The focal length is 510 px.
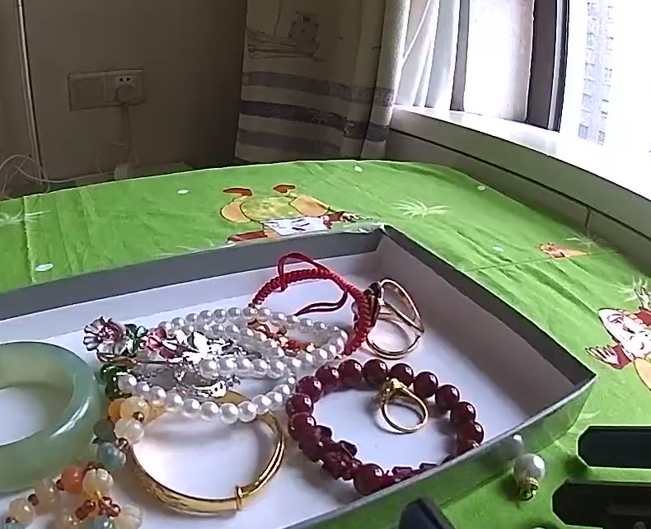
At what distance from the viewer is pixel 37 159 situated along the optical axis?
962 millimetres

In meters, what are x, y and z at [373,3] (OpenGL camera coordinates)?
(0.097, 0.404, -0.717)

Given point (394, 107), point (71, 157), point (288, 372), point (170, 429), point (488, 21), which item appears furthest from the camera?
point (71, 157)

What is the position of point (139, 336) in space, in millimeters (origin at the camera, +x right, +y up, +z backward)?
(-82, -31, -212)

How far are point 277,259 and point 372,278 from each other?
0.07 metres

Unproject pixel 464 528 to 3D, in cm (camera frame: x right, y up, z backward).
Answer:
(5.5, -9.0, -16.1)

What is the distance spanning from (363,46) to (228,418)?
0.71 m

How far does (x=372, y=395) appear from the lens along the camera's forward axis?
0.22 meters

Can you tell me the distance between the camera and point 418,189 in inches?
22.02

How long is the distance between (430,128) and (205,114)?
65.7cm

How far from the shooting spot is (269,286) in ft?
0.87

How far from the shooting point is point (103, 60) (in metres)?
1.02

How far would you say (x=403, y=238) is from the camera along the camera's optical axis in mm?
316

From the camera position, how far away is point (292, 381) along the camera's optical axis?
0.685 feet

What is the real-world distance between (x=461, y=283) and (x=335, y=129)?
701mm

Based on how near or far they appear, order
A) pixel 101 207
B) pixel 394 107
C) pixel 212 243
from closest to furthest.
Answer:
pixel 212 243
pixel 101 207
pixel 394 107

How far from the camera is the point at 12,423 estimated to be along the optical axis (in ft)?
0.56

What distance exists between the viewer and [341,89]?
0.88 m

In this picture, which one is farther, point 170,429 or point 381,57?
point 381,57

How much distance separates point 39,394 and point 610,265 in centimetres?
47.3

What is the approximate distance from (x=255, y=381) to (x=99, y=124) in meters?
1.05

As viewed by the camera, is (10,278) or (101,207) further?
(101,207)

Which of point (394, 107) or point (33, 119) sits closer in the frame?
point (394, 107)
